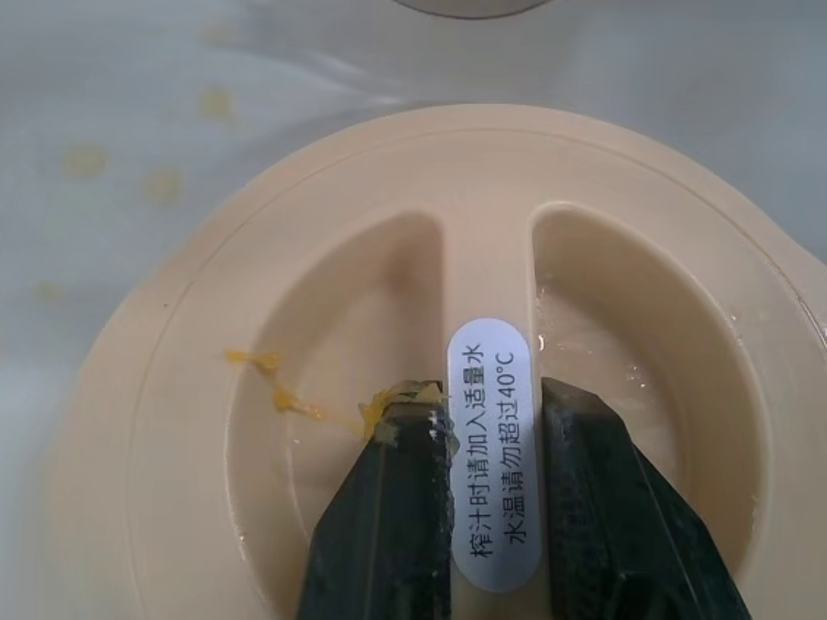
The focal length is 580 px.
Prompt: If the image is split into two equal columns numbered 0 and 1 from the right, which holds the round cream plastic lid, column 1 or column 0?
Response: column 0

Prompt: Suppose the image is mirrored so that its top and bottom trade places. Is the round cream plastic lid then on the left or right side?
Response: right

